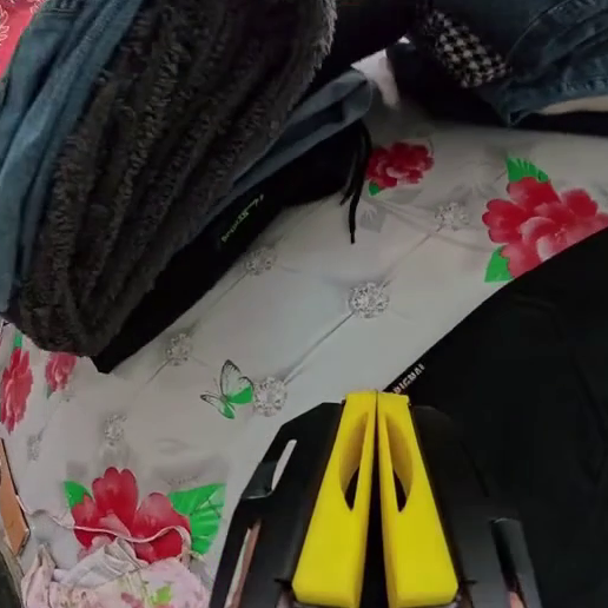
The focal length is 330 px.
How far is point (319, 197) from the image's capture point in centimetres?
42.5

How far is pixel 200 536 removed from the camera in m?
0.298

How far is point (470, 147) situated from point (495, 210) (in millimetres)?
115

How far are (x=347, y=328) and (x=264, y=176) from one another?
19.6cm

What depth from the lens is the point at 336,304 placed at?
0.357 metres

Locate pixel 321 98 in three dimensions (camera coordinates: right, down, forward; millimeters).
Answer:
(7, -211, 318)

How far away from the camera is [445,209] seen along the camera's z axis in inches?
14.50

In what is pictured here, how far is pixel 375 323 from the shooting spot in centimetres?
33.4

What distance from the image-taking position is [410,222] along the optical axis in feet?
1.228

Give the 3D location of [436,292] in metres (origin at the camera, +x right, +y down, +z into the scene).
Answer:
(0.134, -0.016, 0.328)

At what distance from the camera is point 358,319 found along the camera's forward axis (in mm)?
341

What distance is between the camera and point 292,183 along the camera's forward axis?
398 millimetres

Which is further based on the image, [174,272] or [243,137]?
[174,272]

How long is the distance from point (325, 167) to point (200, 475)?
0.377 metres

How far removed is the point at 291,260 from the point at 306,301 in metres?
0.059

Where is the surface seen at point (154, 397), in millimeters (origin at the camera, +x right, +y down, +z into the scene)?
(-188, 104, 388)

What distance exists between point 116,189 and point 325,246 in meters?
0.230

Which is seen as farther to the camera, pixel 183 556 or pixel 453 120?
pixel 453 120

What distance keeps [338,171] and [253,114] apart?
175 millimetres

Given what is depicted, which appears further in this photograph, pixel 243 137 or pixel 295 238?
pixel 295 238

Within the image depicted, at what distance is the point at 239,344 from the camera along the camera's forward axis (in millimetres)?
375
